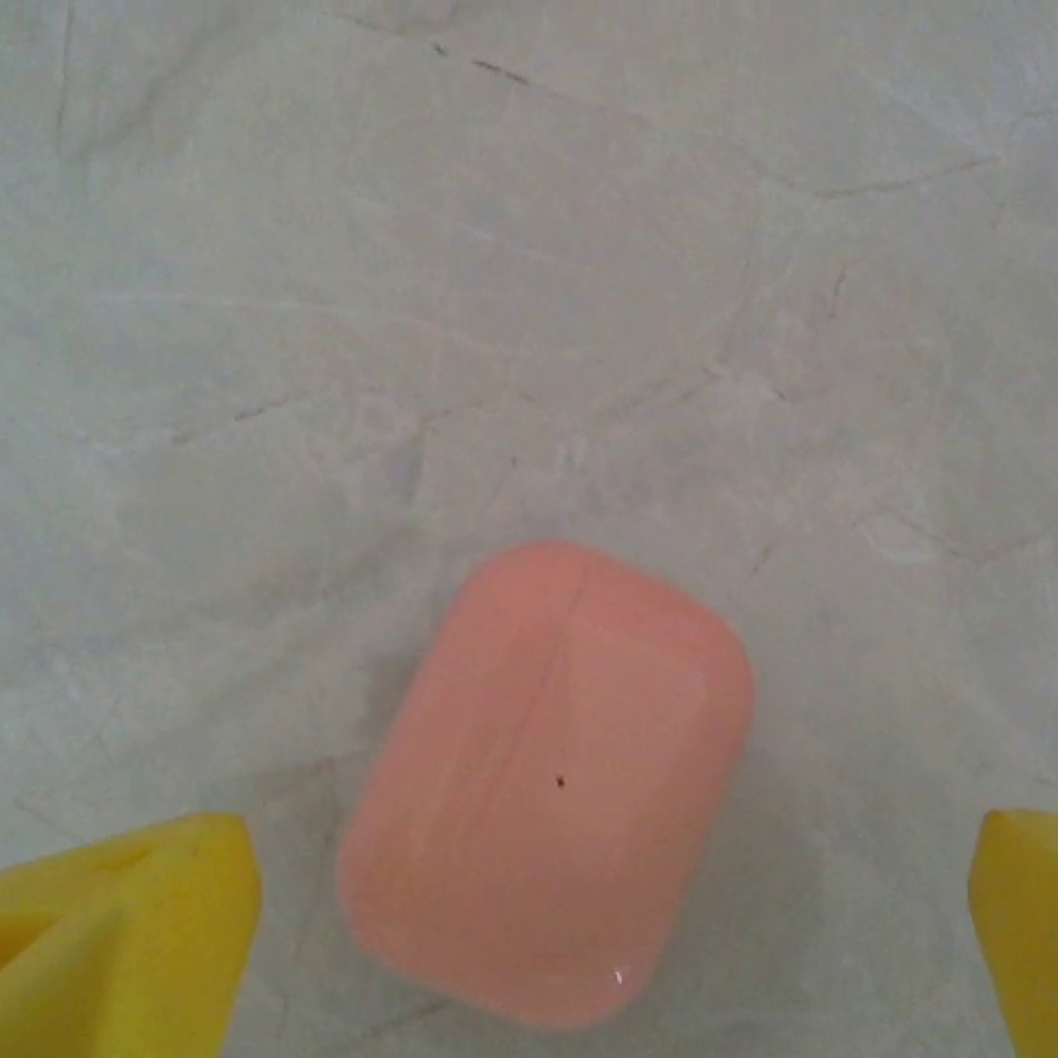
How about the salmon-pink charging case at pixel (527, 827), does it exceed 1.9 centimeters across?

yes

